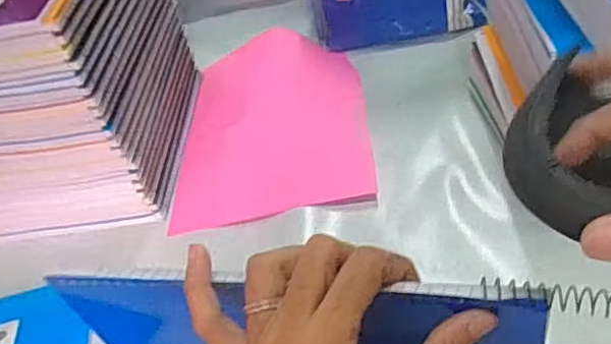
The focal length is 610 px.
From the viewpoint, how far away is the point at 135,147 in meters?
0.599

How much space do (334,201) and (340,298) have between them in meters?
0.350

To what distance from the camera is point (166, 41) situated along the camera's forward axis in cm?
68.9

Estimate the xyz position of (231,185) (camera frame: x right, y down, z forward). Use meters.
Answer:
(-0.072, 0.014, 0.648)

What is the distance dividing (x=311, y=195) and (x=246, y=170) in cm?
7.7

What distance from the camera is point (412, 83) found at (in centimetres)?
70.1

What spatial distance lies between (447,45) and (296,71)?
189mm

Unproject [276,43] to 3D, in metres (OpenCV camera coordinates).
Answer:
(-0.030, -0.154, 0.748)

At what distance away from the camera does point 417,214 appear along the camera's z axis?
22.30 inches

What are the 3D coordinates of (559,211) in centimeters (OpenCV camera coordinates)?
(9.8, 1.5, 22.4)

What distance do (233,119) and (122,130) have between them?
14.6 centimetres

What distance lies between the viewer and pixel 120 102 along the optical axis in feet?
1.897

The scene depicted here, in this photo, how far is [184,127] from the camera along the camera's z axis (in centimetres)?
71.6

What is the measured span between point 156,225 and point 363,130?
23.0 cm

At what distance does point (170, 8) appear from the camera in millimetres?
700

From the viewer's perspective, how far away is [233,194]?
64.0cm

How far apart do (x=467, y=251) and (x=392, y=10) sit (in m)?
0.323

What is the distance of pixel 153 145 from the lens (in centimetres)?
63.7
